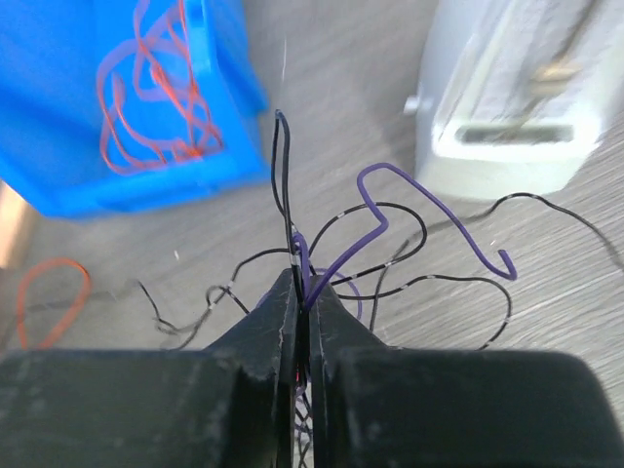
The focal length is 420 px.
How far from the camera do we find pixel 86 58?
0.33 m

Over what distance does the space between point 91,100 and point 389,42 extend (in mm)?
233

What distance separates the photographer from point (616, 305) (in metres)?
0.25

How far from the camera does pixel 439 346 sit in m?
0.27

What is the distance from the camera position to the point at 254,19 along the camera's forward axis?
32.5 cm

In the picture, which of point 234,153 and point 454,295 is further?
point 454,295

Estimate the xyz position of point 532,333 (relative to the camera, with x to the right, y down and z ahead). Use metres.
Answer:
(0.137, 0.062, 0.261)

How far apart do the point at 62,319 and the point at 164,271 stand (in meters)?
0.10

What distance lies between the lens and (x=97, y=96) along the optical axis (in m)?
0.34

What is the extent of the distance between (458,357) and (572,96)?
0.19m

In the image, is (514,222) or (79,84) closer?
(514,222)

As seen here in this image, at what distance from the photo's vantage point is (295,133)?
0.31 meters

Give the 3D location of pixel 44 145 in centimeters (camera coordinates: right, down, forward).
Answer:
(-17.7, -5.8, 27.6)

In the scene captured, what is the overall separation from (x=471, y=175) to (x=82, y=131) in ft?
0.91

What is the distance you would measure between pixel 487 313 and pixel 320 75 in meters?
0.20

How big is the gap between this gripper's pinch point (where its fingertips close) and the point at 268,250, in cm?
15.5

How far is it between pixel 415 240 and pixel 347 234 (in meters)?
0.05

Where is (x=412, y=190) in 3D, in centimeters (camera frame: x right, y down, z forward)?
(6.8, -2.9, 28.6)

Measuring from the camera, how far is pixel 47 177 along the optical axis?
273mm

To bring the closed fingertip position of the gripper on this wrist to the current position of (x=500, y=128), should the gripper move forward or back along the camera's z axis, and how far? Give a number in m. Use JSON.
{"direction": "forward", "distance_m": 0.061}

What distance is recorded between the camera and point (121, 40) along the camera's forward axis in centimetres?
34.3

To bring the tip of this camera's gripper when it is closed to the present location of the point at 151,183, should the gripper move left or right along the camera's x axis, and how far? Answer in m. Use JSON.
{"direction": "left", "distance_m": 0.098}

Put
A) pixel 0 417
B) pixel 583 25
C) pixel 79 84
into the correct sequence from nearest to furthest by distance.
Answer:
pixel 0 417, pixel 583 25, pixel 79 84

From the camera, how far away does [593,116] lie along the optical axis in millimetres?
196

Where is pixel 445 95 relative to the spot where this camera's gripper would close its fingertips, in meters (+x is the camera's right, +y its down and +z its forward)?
(0.065, -0.082, 0.047)

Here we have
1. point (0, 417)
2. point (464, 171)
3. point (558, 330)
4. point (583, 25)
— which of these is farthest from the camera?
point (558, 330)

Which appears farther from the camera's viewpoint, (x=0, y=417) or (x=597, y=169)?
(x=597, y=169)
